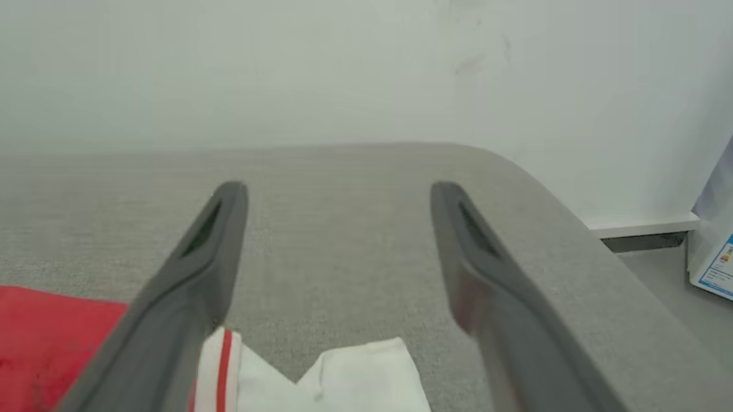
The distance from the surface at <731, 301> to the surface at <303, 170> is 91.6 centimeters.
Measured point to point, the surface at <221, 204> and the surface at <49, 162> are 36.3 centimeters apart.
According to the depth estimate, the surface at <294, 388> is 21.7 centimeters from the camera.
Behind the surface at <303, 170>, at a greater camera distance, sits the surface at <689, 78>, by 31.3 centimeters.
